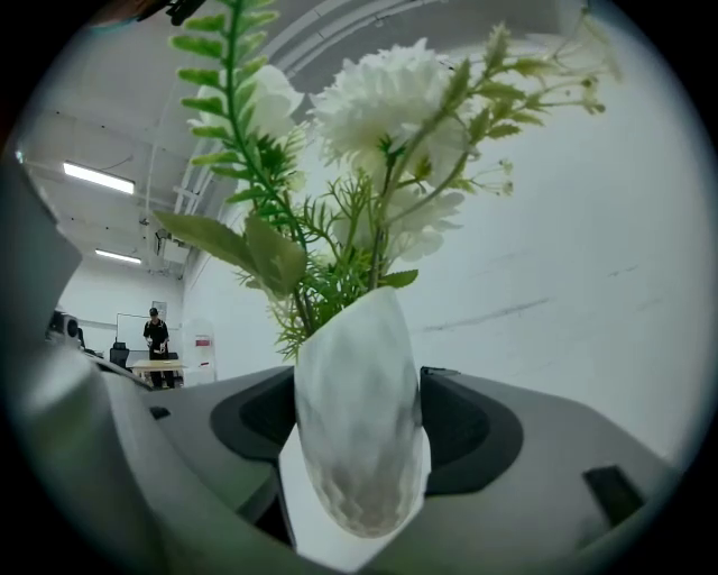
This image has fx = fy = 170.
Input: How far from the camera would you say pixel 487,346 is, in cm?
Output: 33.3 cm
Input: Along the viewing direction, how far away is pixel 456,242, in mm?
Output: 415 mm
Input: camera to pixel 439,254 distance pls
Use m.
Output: 0.435 m
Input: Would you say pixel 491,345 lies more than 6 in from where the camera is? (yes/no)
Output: Yes
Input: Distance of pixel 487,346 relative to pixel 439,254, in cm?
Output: 26.5 cm
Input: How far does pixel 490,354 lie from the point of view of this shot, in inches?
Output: 12.8 in
